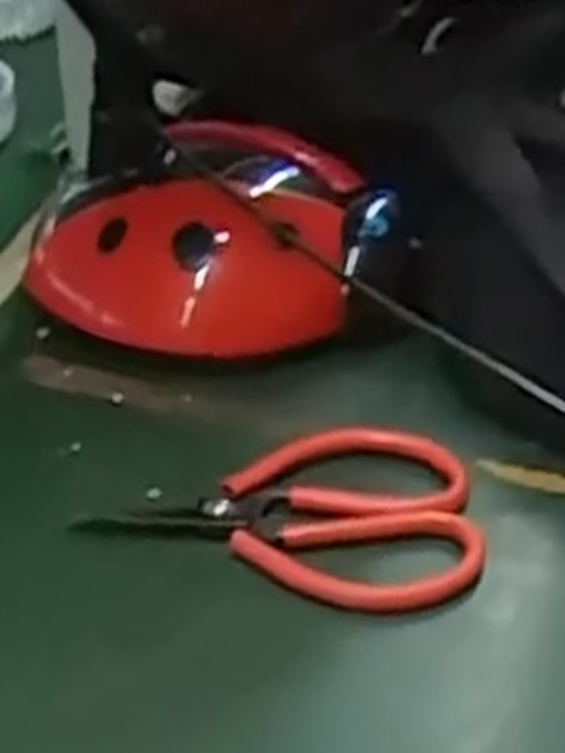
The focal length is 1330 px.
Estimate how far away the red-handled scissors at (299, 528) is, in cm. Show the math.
Opposite edges: (73, 525), (478, 528)
True size across the view ~ 15.5 cm
Size in pixels = sqrt((478 - 73)**2 + (528 - 525)**2) = 405 px
Depth = focal length * true size / size in pixels = 1330 * 15.5 / 405 = 50.9 cm
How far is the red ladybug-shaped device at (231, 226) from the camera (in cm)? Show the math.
Opposite edges: (31, 245), (390, 245)
True size across the view ~ 16.2 cm
Size in pixels = 390 - 31 = 359 px
Depth = focal length * true size / size in pixels = 1330 * 16.2 / 359 = 60.0 cm
